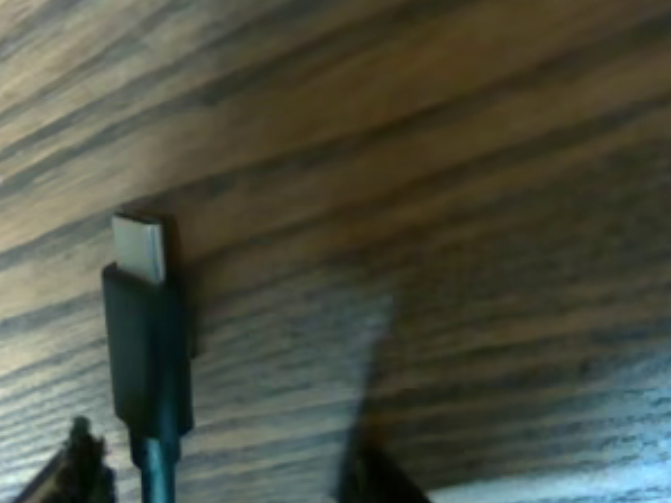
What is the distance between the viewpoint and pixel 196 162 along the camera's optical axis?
8.2 centimetres

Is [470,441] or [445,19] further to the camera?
[470,441]

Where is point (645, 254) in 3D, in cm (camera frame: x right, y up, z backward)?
(3.0, 0.0, -7.7)

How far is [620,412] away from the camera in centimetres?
8.6

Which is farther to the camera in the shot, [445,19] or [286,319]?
[286,319]

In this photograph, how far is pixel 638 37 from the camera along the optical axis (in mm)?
67

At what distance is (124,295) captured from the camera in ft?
0.28

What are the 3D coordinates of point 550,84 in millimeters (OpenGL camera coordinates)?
(20, 16, -70)

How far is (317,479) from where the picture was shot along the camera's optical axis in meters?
0.10

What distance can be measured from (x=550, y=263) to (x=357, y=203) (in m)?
0.02

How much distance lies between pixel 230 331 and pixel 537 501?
4.3cm

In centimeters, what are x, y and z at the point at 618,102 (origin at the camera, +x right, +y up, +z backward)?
(2.6, 1.4, -7.0)

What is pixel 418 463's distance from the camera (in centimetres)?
9.6

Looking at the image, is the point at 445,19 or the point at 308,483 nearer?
the point at 445,19

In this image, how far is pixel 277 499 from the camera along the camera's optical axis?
0.10 m

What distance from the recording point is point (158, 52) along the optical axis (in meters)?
0.08

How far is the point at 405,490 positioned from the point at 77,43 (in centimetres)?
6.1

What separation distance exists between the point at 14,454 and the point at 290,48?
8.2 cm

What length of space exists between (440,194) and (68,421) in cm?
6.7

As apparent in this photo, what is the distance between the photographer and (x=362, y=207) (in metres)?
0.08
